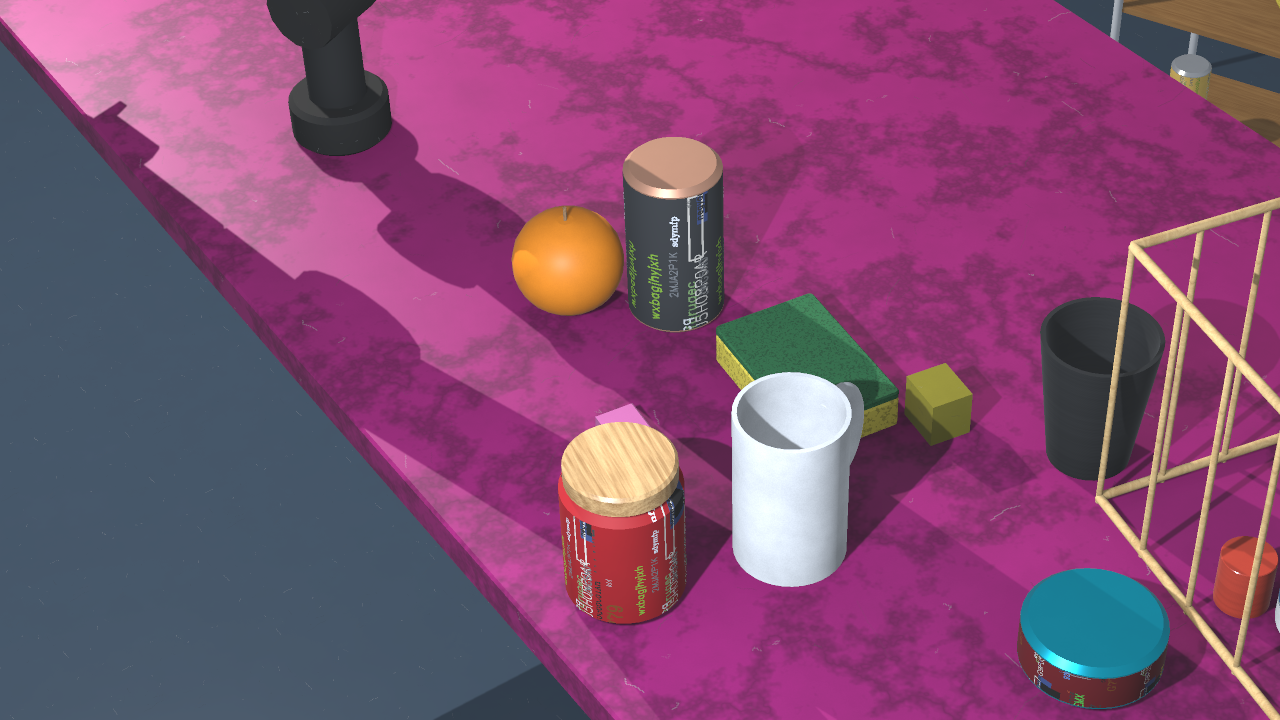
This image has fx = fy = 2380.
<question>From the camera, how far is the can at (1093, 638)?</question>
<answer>about 4.4 ft</answer>
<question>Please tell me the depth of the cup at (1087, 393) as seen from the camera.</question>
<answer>about 4.7 ft</answer>
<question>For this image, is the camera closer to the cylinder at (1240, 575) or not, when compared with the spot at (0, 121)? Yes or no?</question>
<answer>yes</answer>
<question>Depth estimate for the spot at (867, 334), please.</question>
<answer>about 5.3 ft</answer>
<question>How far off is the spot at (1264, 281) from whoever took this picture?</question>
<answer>about 5.4 ft</answer>
